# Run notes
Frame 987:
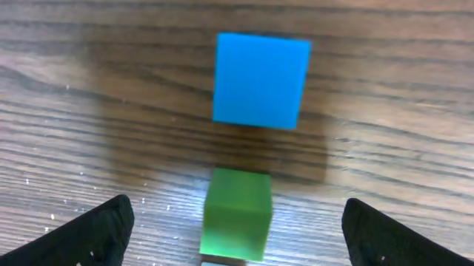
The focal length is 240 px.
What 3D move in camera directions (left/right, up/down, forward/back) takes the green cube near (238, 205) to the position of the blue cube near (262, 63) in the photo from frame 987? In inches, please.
right by 0.3, up by 1.8, back by 0.8
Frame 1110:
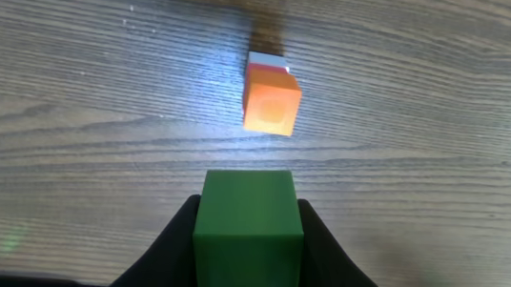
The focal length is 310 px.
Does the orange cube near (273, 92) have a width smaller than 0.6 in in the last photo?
Nope.
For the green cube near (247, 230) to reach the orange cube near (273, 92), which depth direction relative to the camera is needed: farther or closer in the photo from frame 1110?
farther
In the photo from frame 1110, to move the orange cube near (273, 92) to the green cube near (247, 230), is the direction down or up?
down
